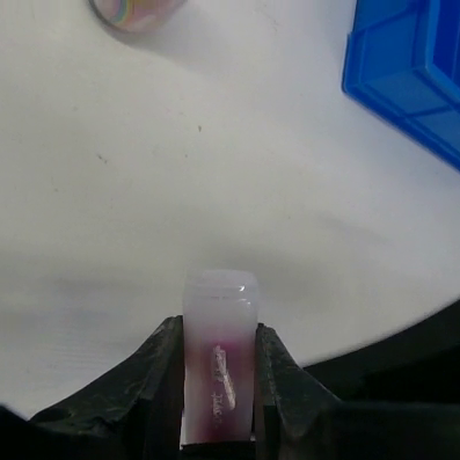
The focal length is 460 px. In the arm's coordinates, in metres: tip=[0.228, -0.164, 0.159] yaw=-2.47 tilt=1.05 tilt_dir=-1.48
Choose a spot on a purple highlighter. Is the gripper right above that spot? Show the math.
Purple highlighter: pixel (218, 304)
Where the gripper would land: (220, 333)
Gap right in the picture ≈ -0.008 m
Gap up in the picture ≈ 0.010 m
Picture right, in the arm's axes = (cos(yaw), sin(yaw)) = (cos(-2.47), sin(-2.47)) = (-0.783, -0.622)
Picture up, in the arm's axes = (-sin(yaw), cos(yaw)) = (0.622, -0.783)
Move = gap right × picture right + gap up × picture up = -0.008 × (-0.783, -0.622) + 0.010 × (0.622, -0.783) = (0.012, -0.003) m
New position = tip + move = (0.228, -0.164) + (0.012, -0.003) = (0.240, -0.167) m
Distance to move = √(0.012² + (-0.003)²) = 0.012 m
Lined up (within 0.02 m)? 0.012 < 0.02, so yes
